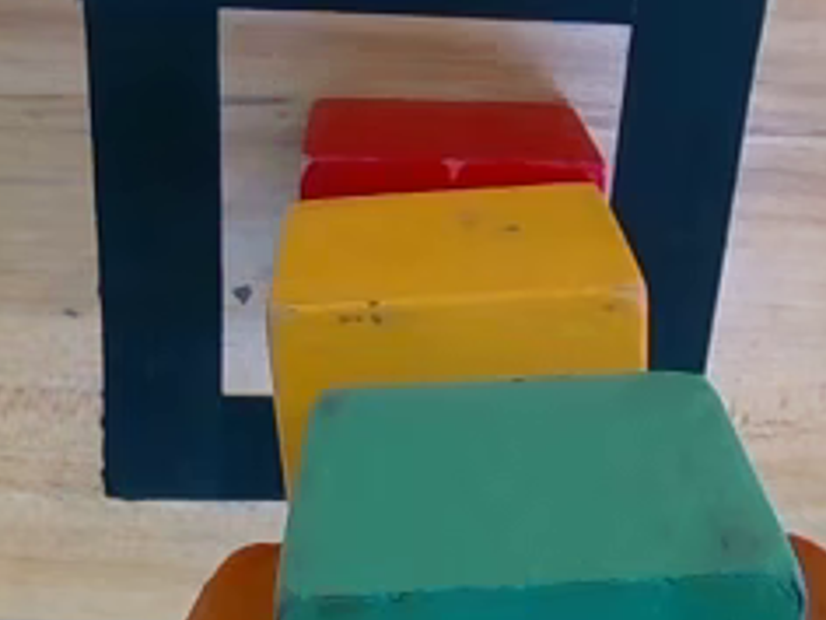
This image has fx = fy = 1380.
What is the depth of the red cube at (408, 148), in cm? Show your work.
True size ≈ 4.0 cm
Edge pixels: (302, 148), (596, 148)
Size in the image = 596 - 302 = 294 px
Distance from the camera = focal length · true size / size in the image = 1380 · 4.0 / 294 = 18.8 cm
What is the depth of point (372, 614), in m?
0.11
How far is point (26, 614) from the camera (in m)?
0.25
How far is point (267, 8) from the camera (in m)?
0.21
